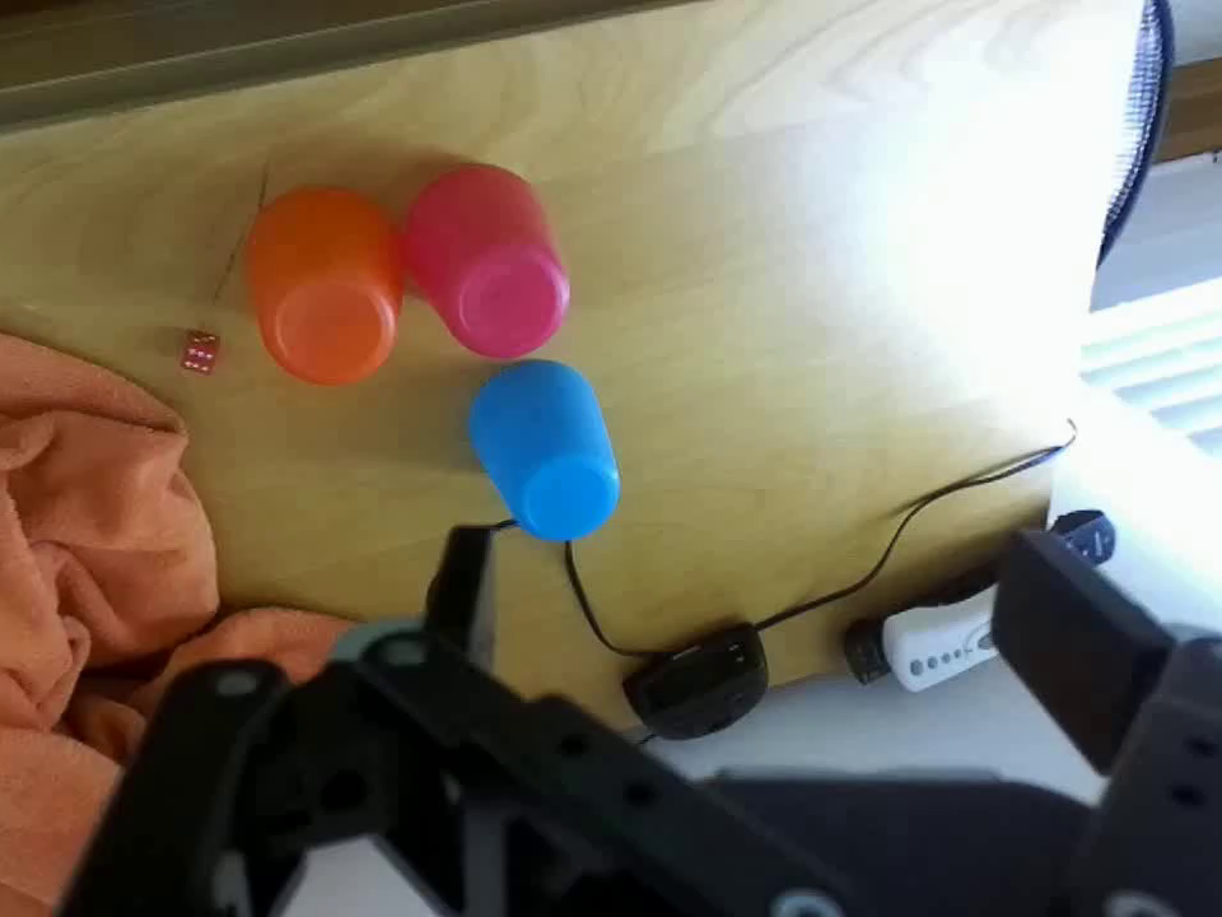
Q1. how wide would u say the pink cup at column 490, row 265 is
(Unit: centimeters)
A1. 6.6 centimeters

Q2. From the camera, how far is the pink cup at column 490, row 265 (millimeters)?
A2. 390 millimeters

